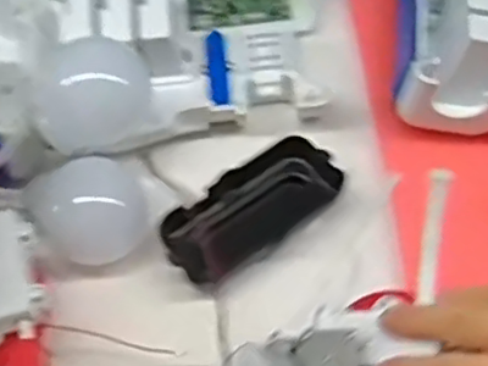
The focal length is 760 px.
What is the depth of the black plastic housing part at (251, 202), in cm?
44.7
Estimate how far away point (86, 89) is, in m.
0.418
